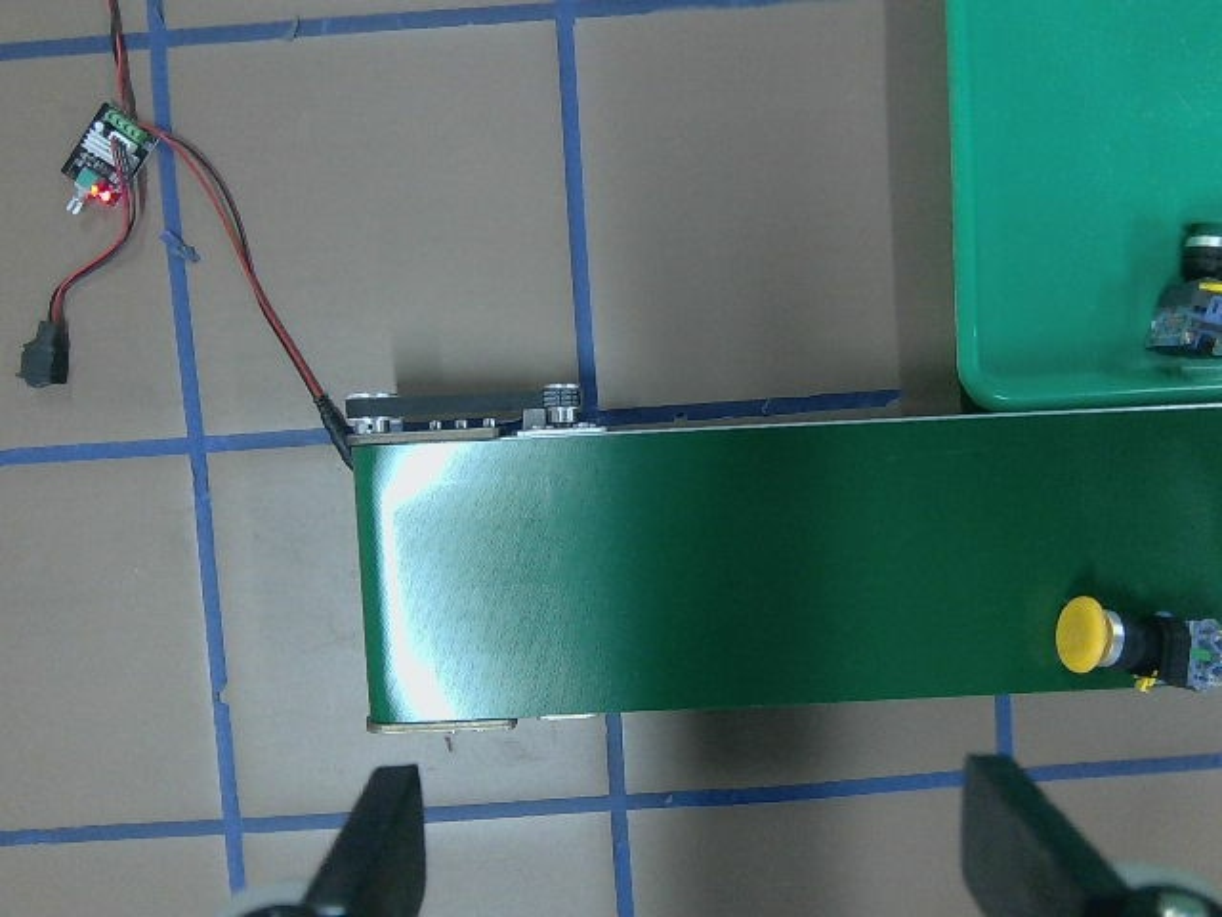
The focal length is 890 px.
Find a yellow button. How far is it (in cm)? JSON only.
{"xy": [1083, 629], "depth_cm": 44.7}
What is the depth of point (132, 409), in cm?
53.5
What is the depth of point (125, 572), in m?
0.542
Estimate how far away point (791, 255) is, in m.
0.529
